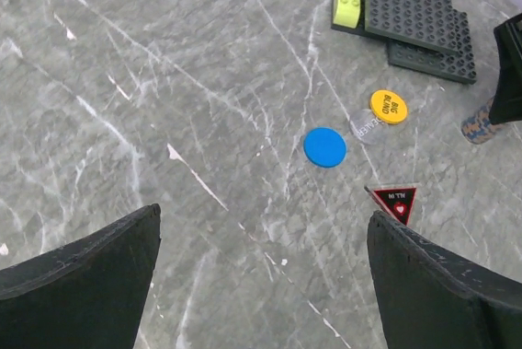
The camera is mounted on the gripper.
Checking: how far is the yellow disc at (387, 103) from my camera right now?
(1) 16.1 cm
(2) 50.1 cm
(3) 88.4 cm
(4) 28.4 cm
(2) 50.1 cm
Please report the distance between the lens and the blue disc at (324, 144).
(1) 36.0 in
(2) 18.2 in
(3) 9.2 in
(2) 18.2 in
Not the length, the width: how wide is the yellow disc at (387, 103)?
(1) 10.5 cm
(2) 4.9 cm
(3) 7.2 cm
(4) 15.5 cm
(2) 4.9 cm
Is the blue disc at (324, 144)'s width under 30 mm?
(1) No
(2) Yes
(1) No
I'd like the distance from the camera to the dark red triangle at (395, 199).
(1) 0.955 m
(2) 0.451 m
(2) 0.451 m
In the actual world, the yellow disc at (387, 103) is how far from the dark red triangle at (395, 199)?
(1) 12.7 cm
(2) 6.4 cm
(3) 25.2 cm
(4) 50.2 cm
(1) 12.7 cm
